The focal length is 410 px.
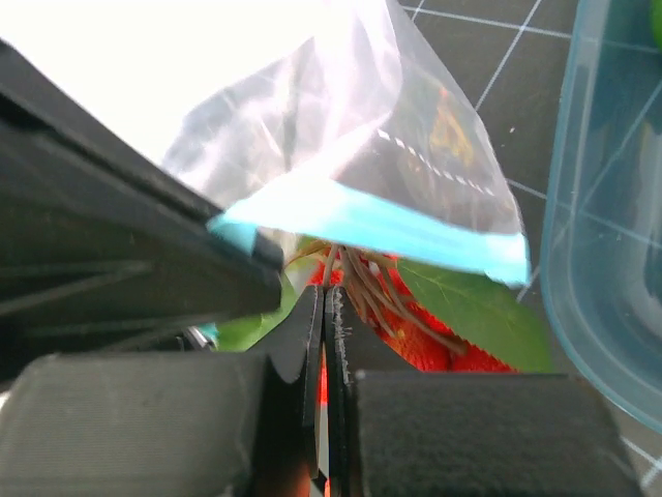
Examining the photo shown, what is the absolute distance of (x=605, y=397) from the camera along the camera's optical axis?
32mm

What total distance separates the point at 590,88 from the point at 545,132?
0.079 metres

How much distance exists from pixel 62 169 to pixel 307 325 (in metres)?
0.063

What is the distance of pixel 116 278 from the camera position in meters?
0.087

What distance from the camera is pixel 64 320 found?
0.303 feet

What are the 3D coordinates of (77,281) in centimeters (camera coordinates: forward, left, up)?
(8.4, 5.4, -0.7)

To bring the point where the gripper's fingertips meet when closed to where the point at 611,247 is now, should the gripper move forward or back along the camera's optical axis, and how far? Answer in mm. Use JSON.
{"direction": "forward", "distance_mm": 102}

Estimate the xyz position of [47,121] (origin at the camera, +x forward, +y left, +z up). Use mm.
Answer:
(73, 52, 23)

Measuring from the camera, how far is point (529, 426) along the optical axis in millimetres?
31

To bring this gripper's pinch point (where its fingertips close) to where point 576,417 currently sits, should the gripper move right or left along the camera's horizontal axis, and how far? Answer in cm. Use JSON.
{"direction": "right", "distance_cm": 2.2}

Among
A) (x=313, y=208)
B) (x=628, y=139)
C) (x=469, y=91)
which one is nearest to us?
(x=313, y=208)

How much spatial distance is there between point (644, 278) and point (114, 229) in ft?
0.920

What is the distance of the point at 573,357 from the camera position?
253 millimetres

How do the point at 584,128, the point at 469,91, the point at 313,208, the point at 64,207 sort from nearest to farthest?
the point at 64,207, the point at 313,208, the point at 584,128, the point at 469,91

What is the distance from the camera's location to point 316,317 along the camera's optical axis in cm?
11.3

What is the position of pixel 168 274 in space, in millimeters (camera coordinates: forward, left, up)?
(90, 37, -6)

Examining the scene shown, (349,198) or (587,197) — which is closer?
(349,198)

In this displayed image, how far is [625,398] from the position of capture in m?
0.033

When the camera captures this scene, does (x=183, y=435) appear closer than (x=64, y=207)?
Yes

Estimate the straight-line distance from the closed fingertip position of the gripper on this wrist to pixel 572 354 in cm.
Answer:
19.0

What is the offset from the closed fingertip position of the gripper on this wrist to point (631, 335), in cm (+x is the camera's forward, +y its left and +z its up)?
(8.9, -18.1, -3.4)

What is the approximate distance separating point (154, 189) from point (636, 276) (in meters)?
0.272

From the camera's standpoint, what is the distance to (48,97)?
77 mm

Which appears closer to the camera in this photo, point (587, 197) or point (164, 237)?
point (164, 237)

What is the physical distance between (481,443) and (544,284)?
0.882 feet

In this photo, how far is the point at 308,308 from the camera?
0.389 feet

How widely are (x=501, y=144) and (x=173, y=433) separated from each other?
1.049 ft
